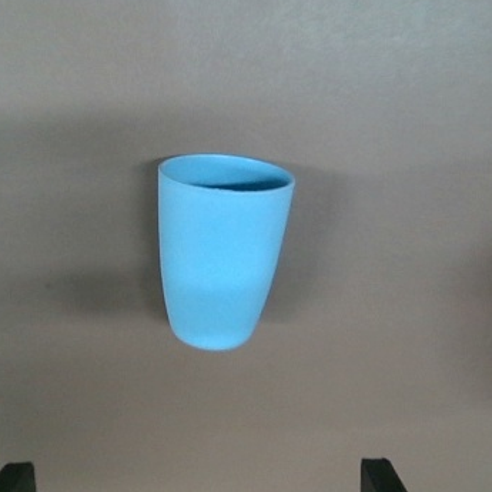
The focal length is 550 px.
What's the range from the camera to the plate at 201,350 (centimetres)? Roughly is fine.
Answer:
This photo doesn't show any plate.
